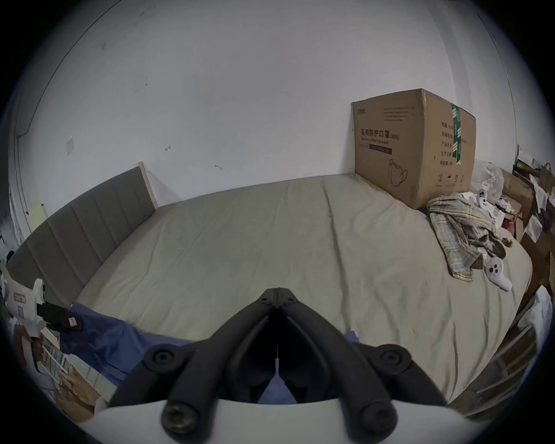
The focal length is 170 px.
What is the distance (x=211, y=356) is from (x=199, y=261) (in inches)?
18.25

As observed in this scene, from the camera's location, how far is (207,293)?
1.133 ft

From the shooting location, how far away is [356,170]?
3.375 feet

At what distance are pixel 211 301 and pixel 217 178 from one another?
0.882 meters

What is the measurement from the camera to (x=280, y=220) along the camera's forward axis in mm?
601

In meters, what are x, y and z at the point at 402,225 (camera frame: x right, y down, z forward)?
(0.425, 0.011, 0.460)

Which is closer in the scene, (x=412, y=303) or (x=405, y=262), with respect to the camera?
(x=412, y=303)

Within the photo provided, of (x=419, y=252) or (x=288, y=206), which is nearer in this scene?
(x=419, y=252)

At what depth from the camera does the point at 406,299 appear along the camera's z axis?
0.246 m

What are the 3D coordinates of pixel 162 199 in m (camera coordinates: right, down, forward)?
(-0.874, -0.172, 1.053)

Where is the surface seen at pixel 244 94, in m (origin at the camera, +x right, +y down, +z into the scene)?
(-0.197, -0.759, 0.787)

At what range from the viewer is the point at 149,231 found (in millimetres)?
708

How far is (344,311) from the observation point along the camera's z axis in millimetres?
265

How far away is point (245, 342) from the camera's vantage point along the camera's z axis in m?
0.058

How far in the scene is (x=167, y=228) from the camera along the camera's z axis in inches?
27.21

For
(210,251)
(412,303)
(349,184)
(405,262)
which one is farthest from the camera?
(349,184)

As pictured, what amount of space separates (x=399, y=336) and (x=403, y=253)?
24.0 centimetres

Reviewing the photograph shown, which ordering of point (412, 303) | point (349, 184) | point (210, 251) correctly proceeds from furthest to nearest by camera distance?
point (349, 184), point (210, 251), point (412, 303)

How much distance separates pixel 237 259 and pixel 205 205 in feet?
1.805

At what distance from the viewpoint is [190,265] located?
1.447 ft

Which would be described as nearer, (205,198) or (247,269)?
(247,269)

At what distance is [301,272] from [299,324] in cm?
31.5

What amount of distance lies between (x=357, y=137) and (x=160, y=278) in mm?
1240
